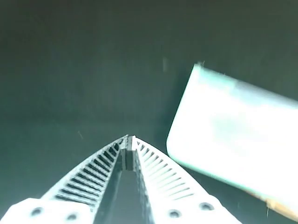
Quick one: depth of the spot at 173,92? Answer in a sentence. I'd say 0.327 m.
Quick one: depth of the spot at 178,98? Answer in a sentence. I'd say 0.323 m.
Quick one: depth of the pouch near 237,126? Answer in a sentence. I'd say 0.302 m.
Quick one: depth of the spot at 109,49? Answer in a sentence. I'd say 0.365 m.
Quick one: depth of the spot at 60,11? Answer in a sentence. I'd say 0.396 m.
Quick one: depth of the spot at 203,108? Answer in a sentence. I'd say 0.314 m.
please estimate depth for the spot at 287,142
Tell me briefly. About 0.290 m.
How distant is the pouch near 237,126 from the spot at 60,11? Tell me briefly. Straight line: 0.372 m.
